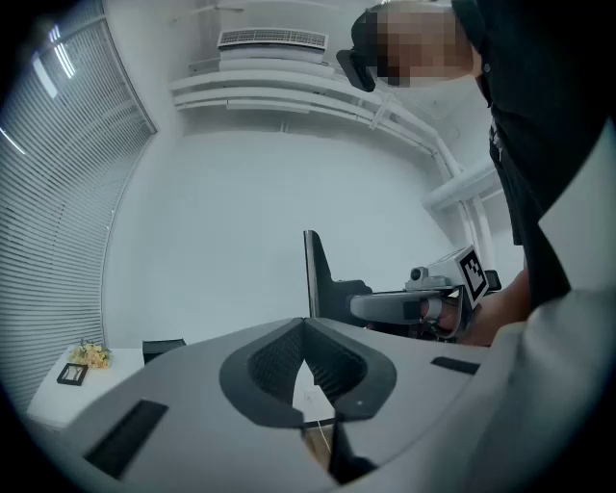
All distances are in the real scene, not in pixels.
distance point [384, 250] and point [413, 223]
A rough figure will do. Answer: 0.6 m
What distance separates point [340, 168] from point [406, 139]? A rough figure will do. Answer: 1.1 m
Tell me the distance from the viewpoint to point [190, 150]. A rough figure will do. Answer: 1.0 m
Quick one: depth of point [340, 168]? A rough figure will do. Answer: 1.3 m
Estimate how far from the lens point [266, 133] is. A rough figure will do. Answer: 1.2 m
